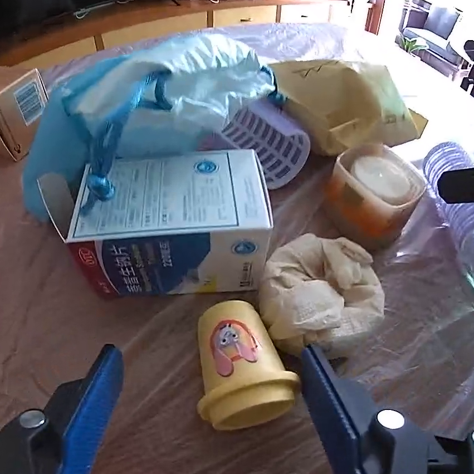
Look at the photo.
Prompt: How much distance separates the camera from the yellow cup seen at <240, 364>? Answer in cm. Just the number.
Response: 10.4

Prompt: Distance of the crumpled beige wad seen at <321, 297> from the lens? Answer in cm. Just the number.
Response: 12.2

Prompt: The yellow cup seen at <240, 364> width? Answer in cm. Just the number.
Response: 2.8

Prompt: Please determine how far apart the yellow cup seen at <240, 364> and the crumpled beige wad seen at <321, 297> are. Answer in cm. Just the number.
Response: 4.2

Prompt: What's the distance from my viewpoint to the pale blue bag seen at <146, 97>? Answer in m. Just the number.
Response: 0.098

